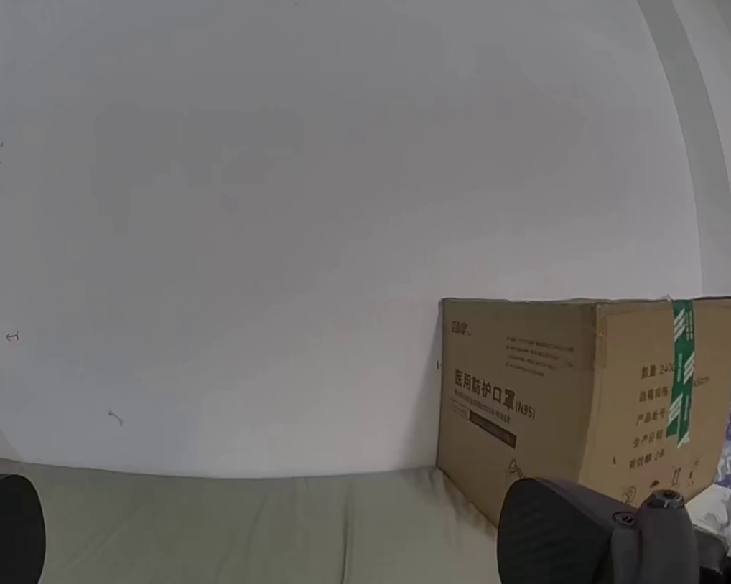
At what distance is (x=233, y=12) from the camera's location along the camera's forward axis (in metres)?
1.022

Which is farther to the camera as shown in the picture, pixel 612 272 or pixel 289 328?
pixel 612 272

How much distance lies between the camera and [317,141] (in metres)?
1.077

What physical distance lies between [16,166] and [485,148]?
56.47 inches

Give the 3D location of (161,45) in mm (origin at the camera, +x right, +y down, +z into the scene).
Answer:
(-578, -756, 971)

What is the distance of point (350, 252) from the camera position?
3.596 ft

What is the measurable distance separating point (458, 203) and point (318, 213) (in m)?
0.415

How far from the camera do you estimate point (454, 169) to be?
1.170 meters

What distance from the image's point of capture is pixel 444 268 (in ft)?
3.810

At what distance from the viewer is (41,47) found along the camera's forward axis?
0.867m

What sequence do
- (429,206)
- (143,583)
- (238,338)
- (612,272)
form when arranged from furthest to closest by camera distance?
(612,272)
(429,206)
(238,338)
(143,583)

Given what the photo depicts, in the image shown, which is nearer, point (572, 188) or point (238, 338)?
point (238, 338)

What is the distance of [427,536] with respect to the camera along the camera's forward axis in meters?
0.756

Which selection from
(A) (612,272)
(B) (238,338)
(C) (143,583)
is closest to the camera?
(C) (143,583)

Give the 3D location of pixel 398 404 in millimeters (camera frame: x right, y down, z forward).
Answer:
(101, 316, 1128)

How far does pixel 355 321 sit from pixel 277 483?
1.586 ft

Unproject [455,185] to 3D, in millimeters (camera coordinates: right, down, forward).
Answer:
(273, -308, 1170)

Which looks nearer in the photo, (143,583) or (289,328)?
(143,583)

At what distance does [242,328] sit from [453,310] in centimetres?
57.0

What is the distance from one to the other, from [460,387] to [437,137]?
70.9 cm

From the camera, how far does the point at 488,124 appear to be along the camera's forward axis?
1.199 meters

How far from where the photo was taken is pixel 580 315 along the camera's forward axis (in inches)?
24.68

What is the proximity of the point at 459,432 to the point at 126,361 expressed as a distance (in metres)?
0.907
